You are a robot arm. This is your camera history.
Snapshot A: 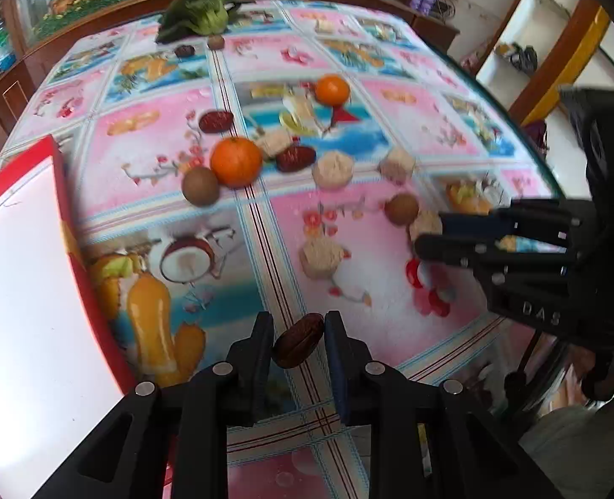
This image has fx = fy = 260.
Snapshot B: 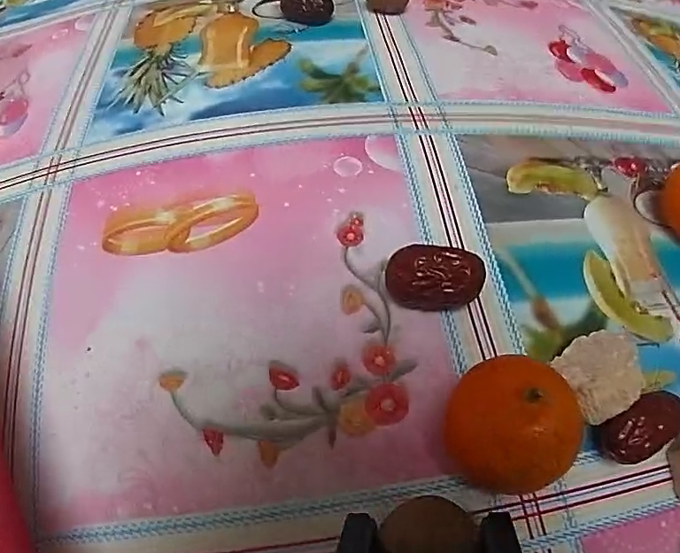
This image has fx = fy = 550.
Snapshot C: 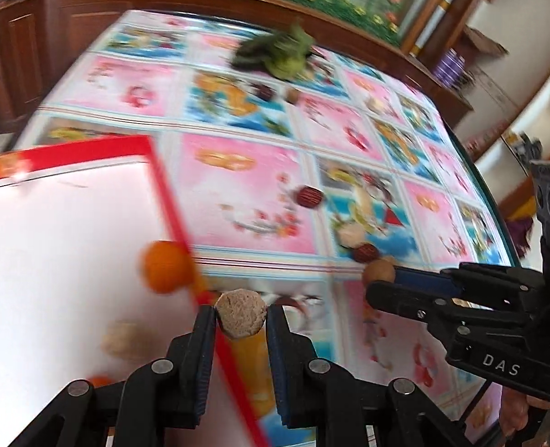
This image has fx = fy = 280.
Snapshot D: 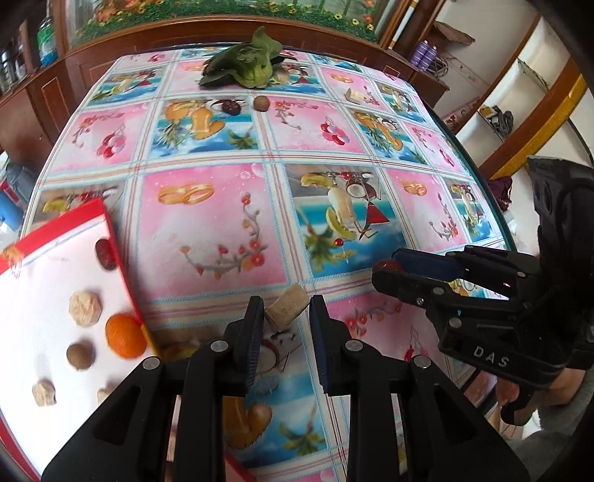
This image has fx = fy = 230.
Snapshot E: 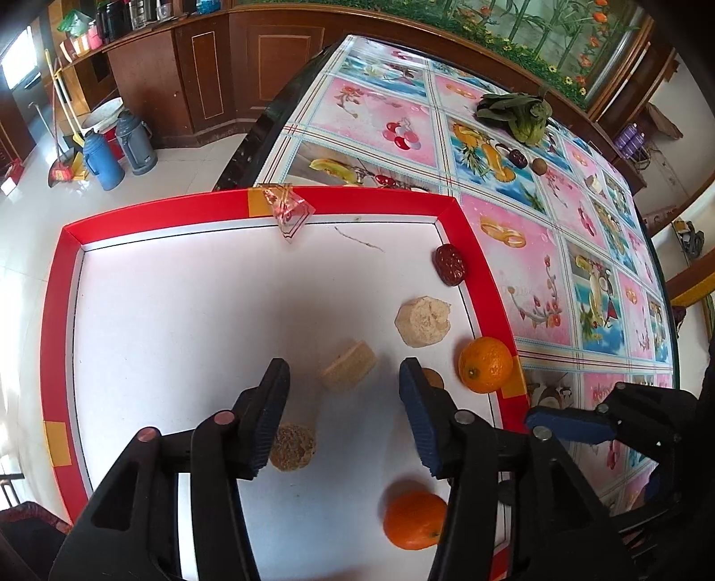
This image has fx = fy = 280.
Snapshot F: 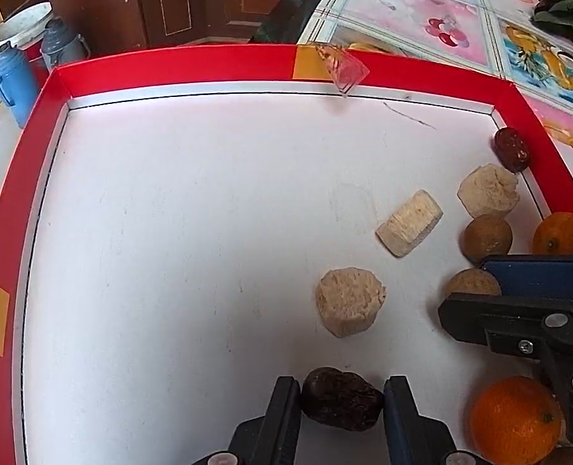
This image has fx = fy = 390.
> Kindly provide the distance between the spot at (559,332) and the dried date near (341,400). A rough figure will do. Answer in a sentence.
The Euclidean distance from the spot at (559,332) to the dried date near (341,400) measures 66 millimetres.
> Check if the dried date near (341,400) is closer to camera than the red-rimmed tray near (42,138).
Yes.
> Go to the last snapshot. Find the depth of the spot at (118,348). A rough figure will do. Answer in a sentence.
Measured from the camera, the spot at (118,348) is 128 millimetres away.
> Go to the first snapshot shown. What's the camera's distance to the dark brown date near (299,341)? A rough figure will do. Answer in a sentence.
The distance from the camera to the dark brown date near (299,341) comes out to 117 millimetres.
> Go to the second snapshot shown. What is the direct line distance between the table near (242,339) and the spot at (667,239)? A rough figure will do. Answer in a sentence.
A string stretched from the table near (242,339) to the spot at (667,239) would measure 157 millimetres.
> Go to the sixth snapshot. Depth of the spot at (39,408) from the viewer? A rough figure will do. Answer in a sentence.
The spot at (39,408) is at a depth of 113 millimetres.
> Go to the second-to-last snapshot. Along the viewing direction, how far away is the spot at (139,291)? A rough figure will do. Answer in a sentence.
The spot at (139,291) appears at a camera distance of 125 millimetres.
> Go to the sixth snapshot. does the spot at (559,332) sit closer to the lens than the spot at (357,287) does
Yes.
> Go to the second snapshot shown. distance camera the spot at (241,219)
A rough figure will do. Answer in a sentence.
From where the picture was taken, the spot at (241,219) is about 178 millimetres away.
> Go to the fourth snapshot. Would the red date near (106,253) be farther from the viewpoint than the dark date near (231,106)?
No.
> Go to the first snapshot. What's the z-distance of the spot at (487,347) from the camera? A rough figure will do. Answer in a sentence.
Looking through the camera, the spot at (487,347) is about 148 millimetres away.
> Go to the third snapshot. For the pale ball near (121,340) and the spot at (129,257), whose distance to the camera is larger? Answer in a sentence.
Of the pale ball near (121,340) and the spot at (129,257), the one sitting further away is the spot at (129,257).
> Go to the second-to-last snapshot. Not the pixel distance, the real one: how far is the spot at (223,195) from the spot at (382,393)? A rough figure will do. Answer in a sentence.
Taking depth into account, the spot at (223,195) and the spot at (382,393) are 134 millimetres apart.
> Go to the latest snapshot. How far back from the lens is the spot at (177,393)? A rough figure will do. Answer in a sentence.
The depth of the spot at (177,393) is 122 millimetres.
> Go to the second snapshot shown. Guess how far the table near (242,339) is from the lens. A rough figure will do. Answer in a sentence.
Along the camera's viewing axis, the table near (242,339) is 153 millimetres out.
